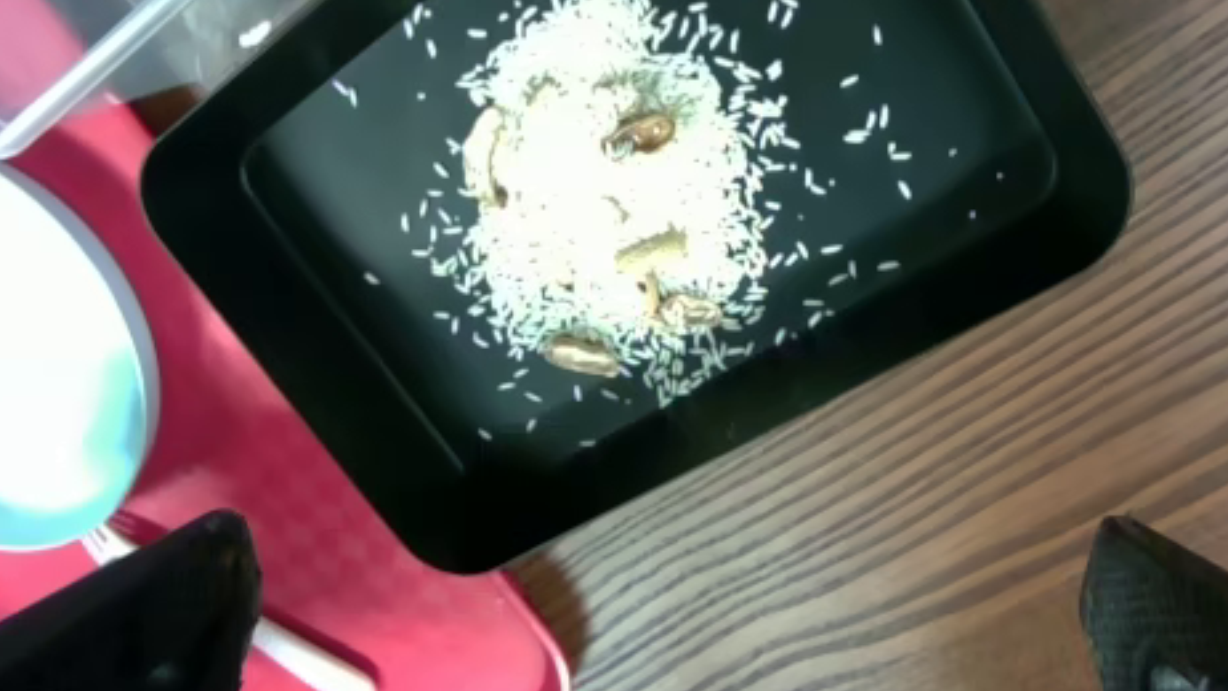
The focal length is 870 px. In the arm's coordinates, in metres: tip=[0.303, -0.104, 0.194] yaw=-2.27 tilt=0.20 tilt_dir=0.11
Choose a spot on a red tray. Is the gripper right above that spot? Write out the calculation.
Red tray: pixel (445, 631)
Going straight down, the gripper lands at: (761, 172)
Gap right in the image ≈ -0.128 m
Gap up in the image ≈ -0.208 m
Image right, in the arm's axes = (cos(yaw), sin(yaw)) = (cos(-2.27), sin(-2.27)) = (-0.644, -0.765)
Image up, in the arm's axes = (-sin(yaw), cos(yaw)) = (0.765, -0.644)
Move = gap right × image right + gap up × image up = -0.128 × (-0.644, -0.765) + (-0.208) × (0.765, -0.644) = (-0.077, 0.232) m
Goal = tip + move = (0.303, -0.104) + (-0.077, 0.232) = (0.226, 0.128) m
Distance to move = √((-0.077)² + 0.232²) = 0.244 m
Lined up (within 0.02 m)? 0.244 ≥ 0.02, so no
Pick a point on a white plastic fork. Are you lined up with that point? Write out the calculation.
White plastic fork: pixel (309, 663)
Going straight down, the gripper lands at: (761, 172)
Gap right in the image ≈ -0.192 m
Gap up in the image ≈ -0.231 m
Image right, in the arm's axes = (cos(yaw), sin(yaw)) = (cos(-2.27), sin(-2.27)) = (-0.644, -0.765)
Image up, in the arm's axes = (-sin(yaw), cos(yaw)) = (0.765, -0.644)
Move = gap right × image right + gap up × image up = -0.192 × (-0.644, -0.765) + (-0.231) × (0.765, -0.644) = (-0.053, 0.296) m
Goal = tip + move = (0.303, -0.104) + (-0.053, 0.296) = (0.250, 0.192) m
Distance to move = √((-0.053)² + 0.296²) = 0.301 m
Lined up (within 0.02 m)? 0.301 ≥ 0.02, so no
